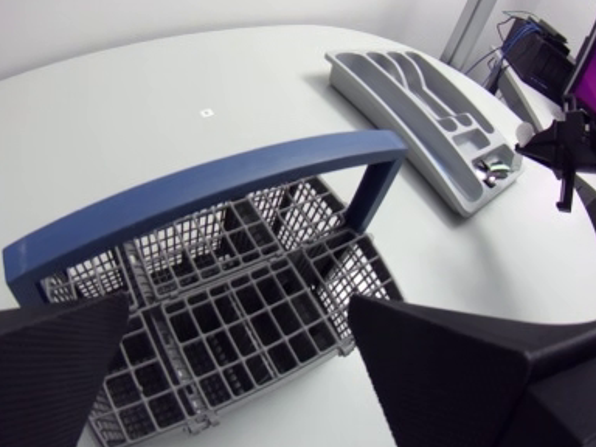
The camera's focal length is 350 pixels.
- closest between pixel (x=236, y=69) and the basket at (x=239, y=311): basket at (x=239, y=311)
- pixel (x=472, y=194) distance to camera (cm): 51.3
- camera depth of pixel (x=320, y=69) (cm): 63.8
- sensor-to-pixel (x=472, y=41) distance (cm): 80.9
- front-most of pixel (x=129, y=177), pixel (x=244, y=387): pixel (x=244, y=387)
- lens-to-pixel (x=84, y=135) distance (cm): 39.9
